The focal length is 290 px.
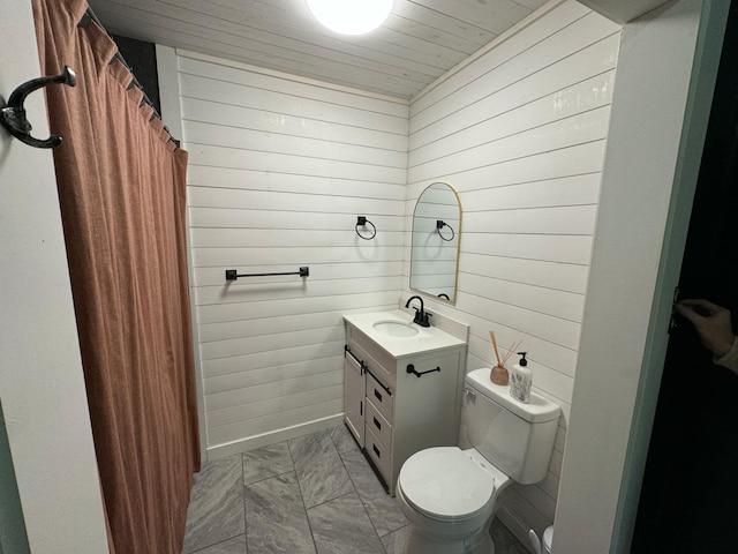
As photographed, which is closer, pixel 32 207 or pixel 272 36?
pixel 32 207

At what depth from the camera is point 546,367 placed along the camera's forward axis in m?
1.33

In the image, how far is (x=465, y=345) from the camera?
175cm

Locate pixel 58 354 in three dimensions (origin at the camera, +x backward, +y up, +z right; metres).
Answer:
(-0.46, -0.12, -0.48)

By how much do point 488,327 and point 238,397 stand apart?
168cm

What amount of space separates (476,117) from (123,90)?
156cm

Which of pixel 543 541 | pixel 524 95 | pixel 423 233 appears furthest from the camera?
pixel 423 233

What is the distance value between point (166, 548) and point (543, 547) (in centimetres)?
147

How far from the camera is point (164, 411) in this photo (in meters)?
1.12

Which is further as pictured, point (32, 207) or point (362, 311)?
point (362, 311)

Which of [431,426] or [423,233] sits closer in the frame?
[431,426]

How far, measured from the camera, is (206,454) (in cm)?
196

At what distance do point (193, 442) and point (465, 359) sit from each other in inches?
66.5

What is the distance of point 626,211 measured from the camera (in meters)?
0.71

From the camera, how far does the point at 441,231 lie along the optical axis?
1.95 m

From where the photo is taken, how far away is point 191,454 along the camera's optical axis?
1729 mm

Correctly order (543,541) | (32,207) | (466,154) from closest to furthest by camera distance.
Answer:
(32,207) → (543,541) → (466,154)

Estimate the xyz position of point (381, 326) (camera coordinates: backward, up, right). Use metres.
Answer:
(-2.13, -0.35, 0.09)

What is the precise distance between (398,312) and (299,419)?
1103 mm

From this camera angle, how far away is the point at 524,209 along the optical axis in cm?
141

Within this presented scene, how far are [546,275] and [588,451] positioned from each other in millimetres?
737

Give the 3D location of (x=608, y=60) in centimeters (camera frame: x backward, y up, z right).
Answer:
(-108, 79, 88)

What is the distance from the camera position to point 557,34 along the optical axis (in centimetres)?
123
